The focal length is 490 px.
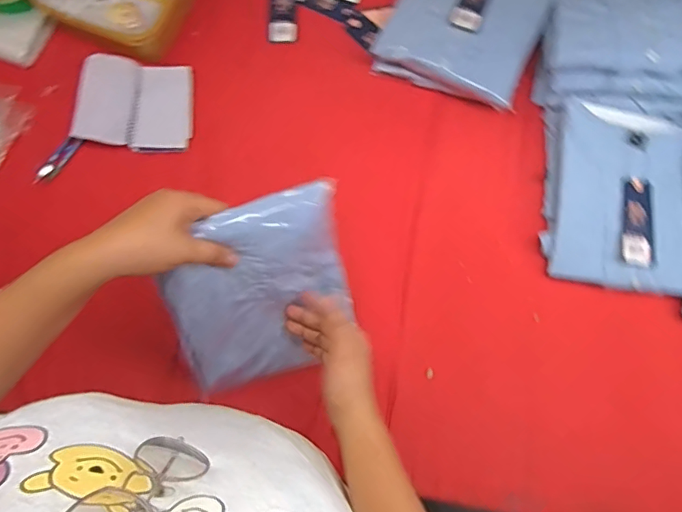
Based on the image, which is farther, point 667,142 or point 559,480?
point 667,142

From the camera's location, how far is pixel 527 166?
72.6 centimetres

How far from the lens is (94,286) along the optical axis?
45.4cm

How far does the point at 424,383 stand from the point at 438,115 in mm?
401

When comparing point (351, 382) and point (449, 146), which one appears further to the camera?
point (449, 146)

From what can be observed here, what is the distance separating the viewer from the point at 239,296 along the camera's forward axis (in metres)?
0.563

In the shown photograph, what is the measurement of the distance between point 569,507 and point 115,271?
1.965ft

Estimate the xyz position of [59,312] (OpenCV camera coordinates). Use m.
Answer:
(-0.257, 0.051, 0.445)

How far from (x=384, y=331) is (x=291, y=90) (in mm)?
399

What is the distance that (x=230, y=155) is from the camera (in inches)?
29.13

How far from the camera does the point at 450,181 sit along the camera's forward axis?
74.1cm

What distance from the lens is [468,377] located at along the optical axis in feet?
2.161

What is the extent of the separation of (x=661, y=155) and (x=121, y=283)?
79.0 cm

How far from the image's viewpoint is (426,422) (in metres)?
0.644

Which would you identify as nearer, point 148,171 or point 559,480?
point 559,480

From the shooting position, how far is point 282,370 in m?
0.647

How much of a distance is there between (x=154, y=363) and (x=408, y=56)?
1.826ft

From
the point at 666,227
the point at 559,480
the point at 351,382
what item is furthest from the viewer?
the point at 666,227

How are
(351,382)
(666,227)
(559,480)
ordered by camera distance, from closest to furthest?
(351,382), (559,480), (666,227)

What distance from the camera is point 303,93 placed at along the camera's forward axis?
76.6 cm

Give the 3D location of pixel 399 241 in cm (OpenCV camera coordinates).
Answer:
(8.7, -2.2, 72.4)

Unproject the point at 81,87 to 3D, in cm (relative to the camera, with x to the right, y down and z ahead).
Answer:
(-38.3, -24.8, 72.3)

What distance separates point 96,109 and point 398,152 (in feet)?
1.491
